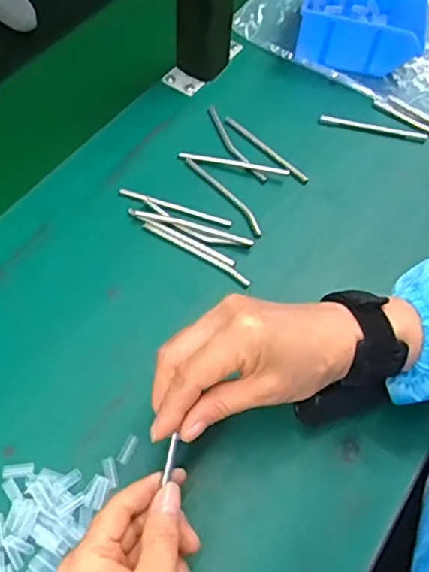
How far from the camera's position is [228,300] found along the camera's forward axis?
0.34m

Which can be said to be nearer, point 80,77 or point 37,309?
point 37,309

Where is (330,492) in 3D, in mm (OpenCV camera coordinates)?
(81, 143, 408)

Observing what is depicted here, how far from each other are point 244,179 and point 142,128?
11.6 centimetres

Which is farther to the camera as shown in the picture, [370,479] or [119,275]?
[119,275]

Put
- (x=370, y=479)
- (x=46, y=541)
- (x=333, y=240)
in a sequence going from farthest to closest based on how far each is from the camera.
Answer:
1. (x=333, y=240)
2. (x=370, y=479)
3. (x=46, y=541)

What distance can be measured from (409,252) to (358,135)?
0.461 ft

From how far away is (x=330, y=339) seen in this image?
34.1cm

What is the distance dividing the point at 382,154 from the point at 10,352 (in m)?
0.39

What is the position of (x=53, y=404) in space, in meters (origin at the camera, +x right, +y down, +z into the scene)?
(-0.119, 0.088, 0.424)

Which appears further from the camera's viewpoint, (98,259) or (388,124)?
(388,124)

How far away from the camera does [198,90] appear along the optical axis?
0.58 m

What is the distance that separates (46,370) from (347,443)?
9.06 inches

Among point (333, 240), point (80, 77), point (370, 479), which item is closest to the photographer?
point (370, 479)

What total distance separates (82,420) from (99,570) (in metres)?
0.14

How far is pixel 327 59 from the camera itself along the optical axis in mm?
605

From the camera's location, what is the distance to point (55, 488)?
38.7cm

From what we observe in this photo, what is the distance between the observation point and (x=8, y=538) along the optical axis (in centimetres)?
37.0

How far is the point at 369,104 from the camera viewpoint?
0.59 m

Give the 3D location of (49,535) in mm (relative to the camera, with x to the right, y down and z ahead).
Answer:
(-106, 159, 371)

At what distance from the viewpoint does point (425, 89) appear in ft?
2.01

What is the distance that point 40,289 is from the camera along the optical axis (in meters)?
0.47

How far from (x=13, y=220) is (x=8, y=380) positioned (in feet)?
0.48
